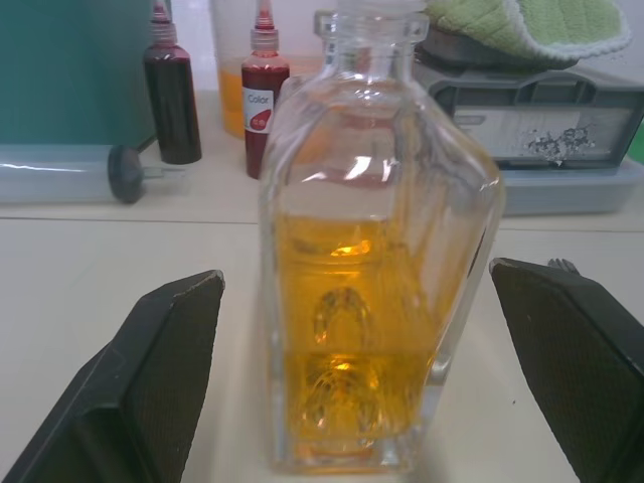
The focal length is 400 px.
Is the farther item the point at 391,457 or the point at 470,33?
the point at 470,33

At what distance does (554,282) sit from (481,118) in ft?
0.780

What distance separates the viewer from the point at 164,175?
35.2cm

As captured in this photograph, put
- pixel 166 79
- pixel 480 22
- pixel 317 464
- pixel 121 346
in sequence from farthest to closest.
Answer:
pixel 166 79 → pixel 480 22 → pixel 317 464 → pixel 121 346

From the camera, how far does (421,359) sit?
115mm

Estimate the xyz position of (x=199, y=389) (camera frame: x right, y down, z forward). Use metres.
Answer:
(-0.025, 0.030, 0.079)

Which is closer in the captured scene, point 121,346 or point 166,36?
point 121,346

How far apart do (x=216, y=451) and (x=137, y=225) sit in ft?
0.619

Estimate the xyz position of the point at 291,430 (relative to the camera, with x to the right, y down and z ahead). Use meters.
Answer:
(-0.010, 0.063, 0.132)

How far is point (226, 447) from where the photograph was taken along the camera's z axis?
0.145 metres

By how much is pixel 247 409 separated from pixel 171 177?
0.257 m

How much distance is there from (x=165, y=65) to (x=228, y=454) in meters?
0.306

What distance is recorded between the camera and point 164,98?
1.102ft

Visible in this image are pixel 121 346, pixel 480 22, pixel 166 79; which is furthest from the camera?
pixel 166 79

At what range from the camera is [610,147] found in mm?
309

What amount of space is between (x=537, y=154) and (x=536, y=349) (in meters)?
0.268

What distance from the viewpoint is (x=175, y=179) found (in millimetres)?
354

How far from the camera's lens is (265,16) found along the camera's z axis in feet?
0.953

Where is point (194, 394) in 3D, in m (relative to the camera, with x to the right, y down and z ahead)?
(-0.025, 0.030, 0.076)

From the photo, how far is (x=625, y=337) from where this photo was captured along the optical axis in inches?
2.43

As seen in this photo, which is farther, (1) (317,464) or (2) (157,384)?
(1) (317,464)

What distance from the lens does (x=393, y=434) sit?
0.446 feet

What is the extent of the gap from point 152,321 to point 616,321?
0.078 m
